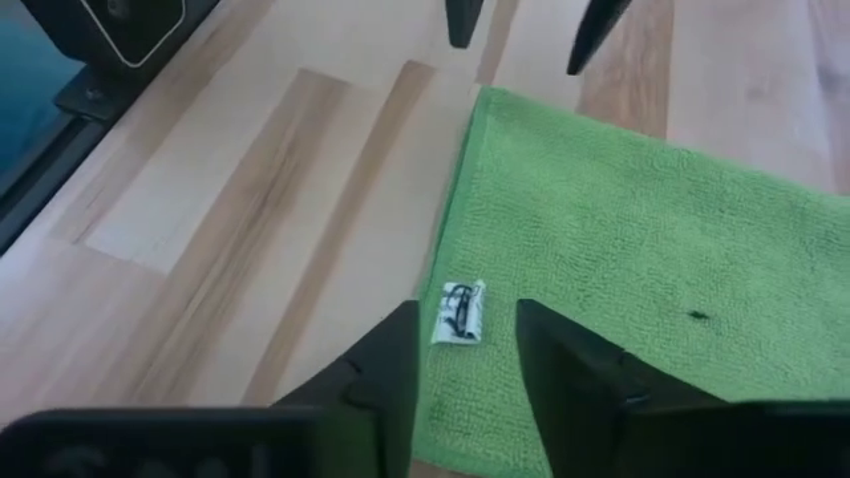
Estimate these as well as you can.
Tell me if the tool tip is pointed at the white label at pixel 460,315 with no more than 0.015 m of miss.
No.

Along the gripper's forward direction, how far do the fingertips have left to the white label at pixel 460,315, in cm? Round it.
Around 4 cm.

